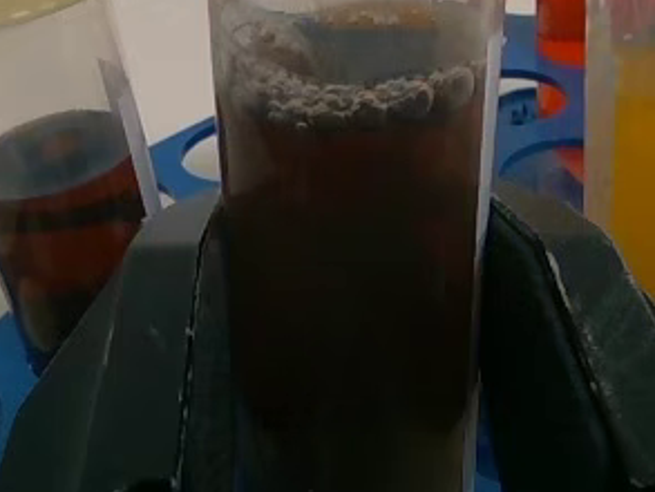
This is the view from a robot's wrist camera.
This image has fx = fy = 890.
Now determine: the point at (374,399) or the point at (48,182), which is farther from the camera?
The point at (48,182).
Determine whether the point at (200,365) is positioned farther from the camera than the point at (124,92).
No.
What's the distance between the point at (48,182) and the point at (124,92)? In centimetres, please.
1.7 cm.
Find the distance between the point at (374,399) and the point at (200,365). In centimetres, please.
1.8 cm.
Depth reading at the point at (217,282)? In centimetres, please.
8.5 cm.
